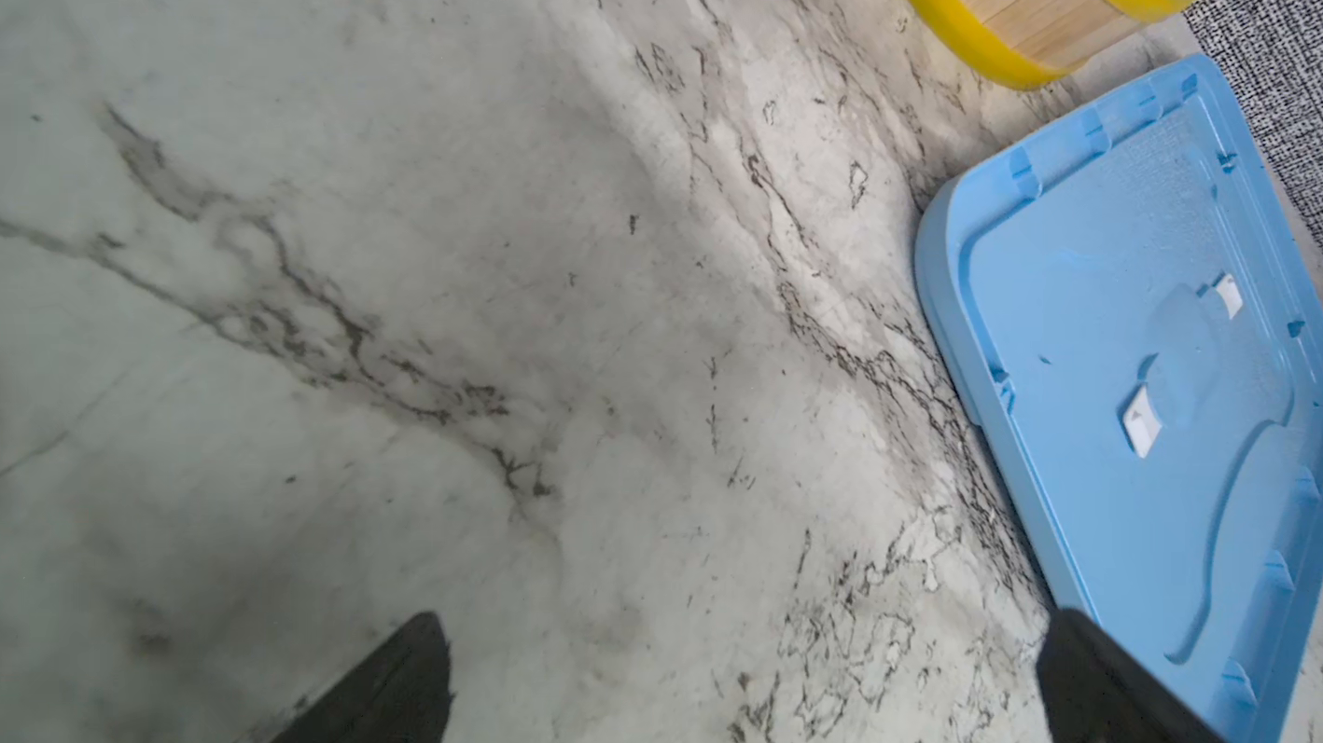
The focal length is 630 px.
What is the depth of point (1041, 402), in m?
0.229
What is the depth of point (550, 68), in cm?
15.5
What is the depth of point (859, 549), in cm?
17.6
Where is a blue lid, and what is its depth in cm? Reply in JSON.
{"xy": [1110, 274], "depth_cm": 27.8}
